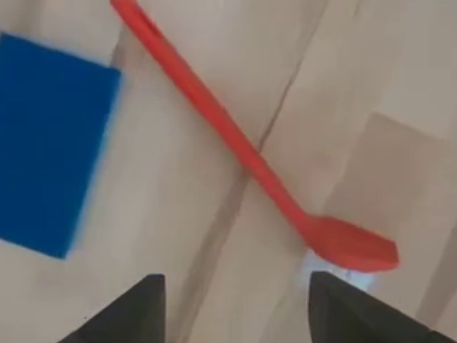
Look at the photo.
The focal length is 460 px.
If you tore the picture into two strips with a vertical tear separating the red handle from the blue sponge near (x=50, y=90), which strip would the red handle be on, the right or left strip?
Right.

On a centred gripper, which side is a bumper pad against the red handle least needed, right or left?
Right.

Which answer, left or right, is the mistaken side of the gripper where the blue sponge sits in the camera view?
Right.

